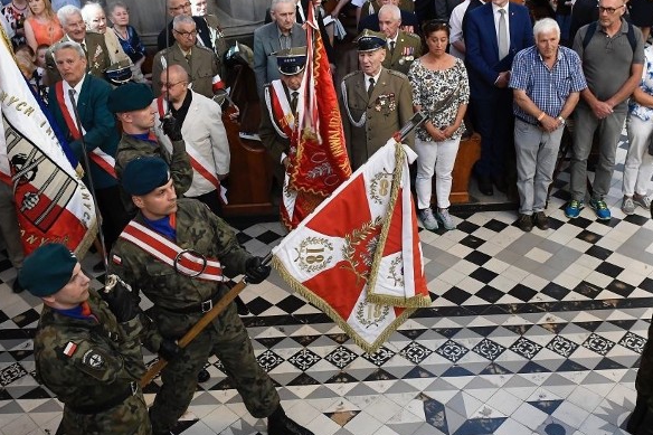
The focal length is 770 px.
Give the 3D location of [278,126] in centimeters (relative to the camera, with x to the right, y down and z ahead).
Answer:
(-36, -68, 579)

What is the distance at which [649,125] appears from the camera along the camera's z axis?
20.5 ft

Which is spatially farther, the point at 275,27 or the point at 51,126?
the point at 275,27

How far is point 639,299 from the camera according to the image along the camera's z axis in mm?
5475

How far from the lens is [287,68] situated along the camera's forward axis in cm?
554

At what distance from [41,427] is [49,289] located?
2073 mm

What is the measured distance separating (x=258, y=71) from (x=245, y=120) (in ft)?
1.73

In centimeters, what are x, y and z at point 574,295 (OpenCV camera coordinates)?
(182, 57, 556)

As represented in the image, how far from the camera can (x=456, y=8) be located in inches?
283

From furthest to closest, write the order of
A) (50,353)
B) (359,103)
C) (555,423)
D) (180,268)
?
(359,103), (555,423), (180,268), (50,353)

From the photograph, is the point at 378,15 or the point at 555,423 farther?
the point at 378,15

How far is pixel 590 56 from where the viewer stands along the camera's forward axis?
6.05 m

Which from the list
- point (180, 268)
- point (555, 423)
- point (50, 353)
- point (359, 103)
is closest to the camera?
point (50, 353)

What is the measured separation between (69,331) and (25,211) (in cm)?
261

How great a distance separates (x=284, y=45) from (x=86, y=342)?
13.0 ft

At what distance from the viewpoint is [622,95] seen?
609 centimetres

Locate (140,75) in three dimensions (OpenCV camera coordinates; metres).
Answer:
(-1.66, -1.27, 6.90)

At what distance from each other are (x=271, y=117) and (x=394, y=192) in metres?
1.80

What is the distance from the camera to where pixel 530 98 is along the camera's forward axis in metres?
6.02

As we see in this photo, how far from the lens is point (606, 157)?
20.9 ft

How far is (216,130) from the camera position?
590 cm

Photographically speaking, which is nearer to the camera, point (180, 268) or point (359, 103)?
point (180, 268)

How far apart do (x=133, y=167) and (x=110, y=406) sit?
1.07 meters
